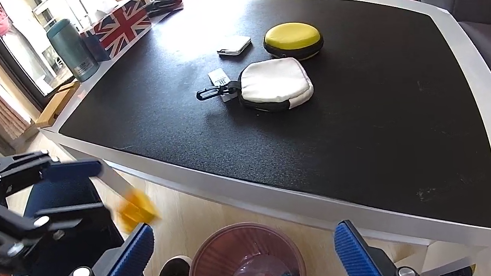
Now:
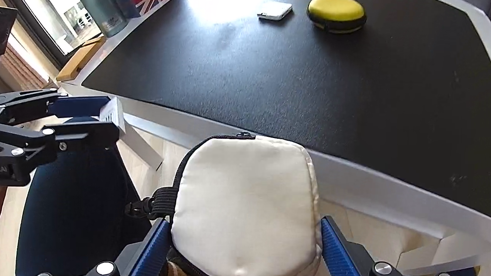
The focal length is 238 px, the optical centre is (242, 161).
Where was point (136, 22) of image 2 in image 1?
[107, 65]
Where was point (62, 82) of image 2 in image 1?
[42, 129]
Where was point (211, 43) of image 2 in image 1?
[175, 85]
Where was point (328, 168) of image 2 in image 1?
[290, 202]
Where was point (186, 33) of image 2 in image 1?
[152, 76]
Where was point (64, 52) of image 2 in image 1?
[44, 93]
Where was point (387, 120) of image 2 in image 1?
[346, 145]
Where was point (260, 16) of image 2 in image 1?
[220, 53]
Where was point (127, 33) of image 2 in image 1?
[99, 77]
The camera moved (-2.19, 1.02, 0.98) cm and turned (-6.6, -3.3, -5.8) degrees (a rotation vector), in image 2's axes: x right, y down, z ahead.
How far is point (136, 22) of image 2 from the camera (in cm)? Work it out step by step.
Match in image 1: (107, 65)
Lens distortion: too large to triangulate
Depth ≈ 41.6 cm
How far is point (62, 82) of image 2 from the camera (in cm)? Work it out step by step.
Match in image 1: (42, 129)
Lens distortion: too large to triangulate
Depth ≈ 38.4 cm
